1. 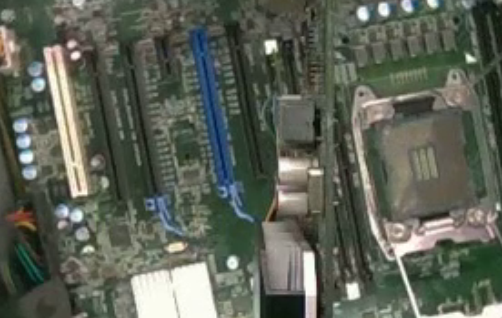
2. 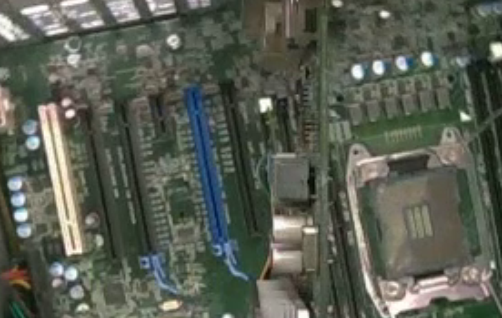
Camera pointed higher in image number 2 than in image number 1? Yes
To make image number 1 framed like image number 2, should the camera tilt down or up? Up
